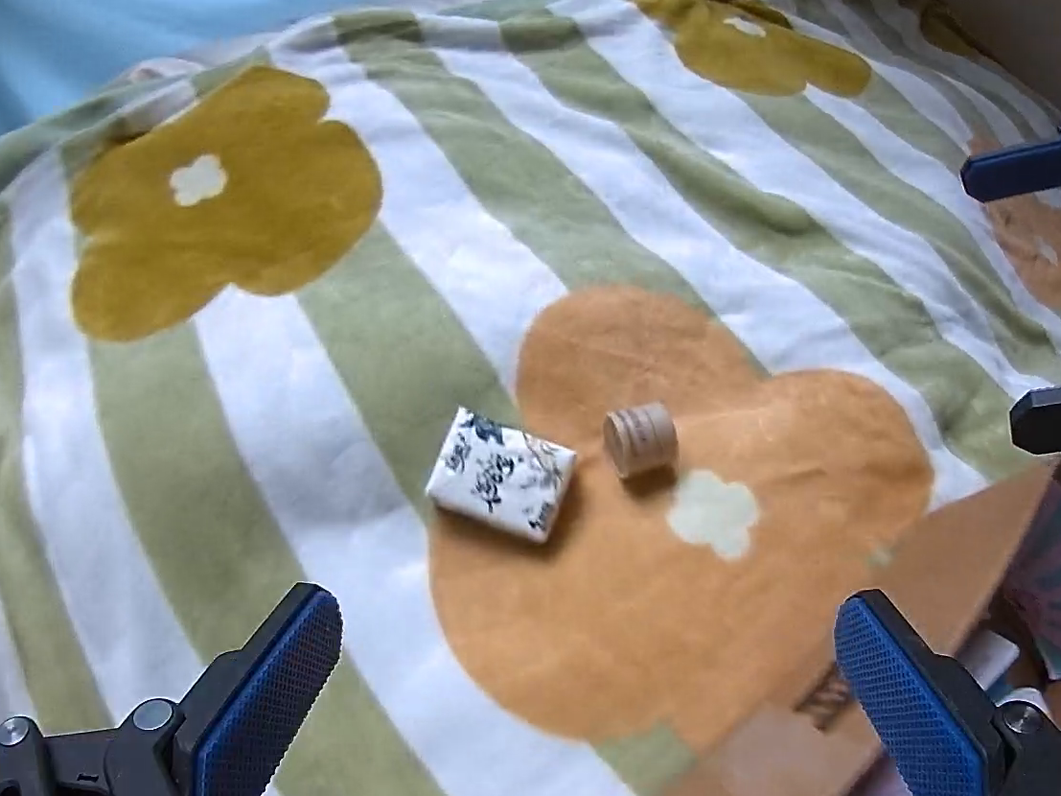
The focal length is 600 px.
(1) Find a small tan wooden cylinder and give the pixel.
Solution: (637, 438)
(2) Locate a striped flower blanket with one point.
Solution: (227, 372)
